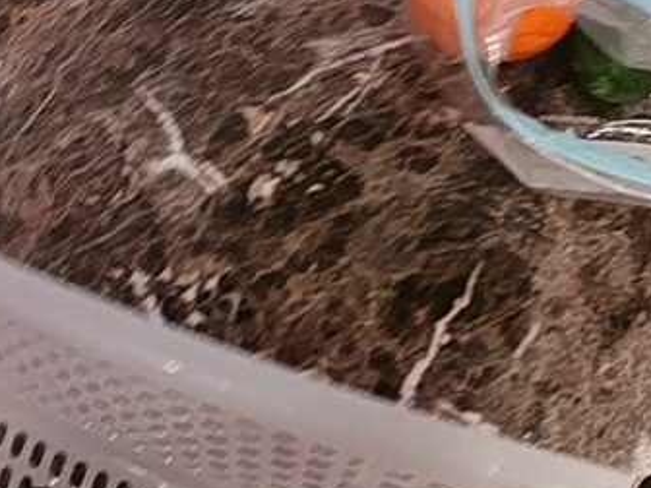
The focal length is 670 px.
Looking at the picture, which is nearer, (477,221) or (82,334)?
(82,334)

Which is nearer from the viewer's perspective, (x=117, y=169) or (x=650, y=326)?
(x=650, y=326)

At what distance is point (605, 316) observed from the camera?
10.59 inches

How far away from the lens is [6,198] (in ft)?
0.937

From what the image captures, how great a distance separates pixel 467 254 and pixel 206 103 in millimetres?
138

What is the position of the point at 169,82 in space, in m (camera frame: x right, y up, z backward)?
(-0.076, 0.077, -0.308)

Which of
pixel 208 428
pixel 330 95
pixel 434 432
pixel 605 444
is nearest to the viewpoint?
pixel 434 432

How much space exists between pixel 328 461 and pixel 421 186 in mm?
151

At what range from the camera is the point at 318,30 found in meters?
0.319

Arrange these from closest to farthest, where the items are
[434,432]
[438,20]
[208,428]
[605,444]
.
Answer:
[434,432] < [208,428] < [605,444] < [438,20]

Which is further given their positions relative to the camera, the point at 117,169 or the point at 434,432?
the point at 117,169

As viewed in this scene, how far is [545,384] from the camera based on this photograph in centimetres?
25.9

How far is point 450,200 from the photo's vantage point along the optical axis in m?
0.288

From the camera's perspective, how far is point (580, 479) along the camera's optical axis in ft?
0.478

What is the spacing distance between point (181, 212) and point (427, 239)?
0.350 feet

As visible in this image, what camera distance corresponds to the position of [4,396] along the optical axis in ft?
0.789

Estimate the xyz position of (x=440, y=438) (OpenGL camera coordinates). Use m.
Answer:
(0.027, -0.046, -0.150)

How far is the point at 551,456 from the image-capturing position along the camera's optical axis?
149mm

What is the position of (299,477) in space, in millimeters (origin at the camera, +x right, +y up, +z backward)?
(-8, -71, -194)

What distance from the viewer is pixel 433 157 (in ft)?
0.968

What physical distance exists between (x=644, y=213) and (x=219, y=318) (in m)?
0.197

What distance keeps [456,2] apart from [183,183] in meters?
0.142

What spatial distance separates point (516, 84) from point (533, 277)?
0.325 ft
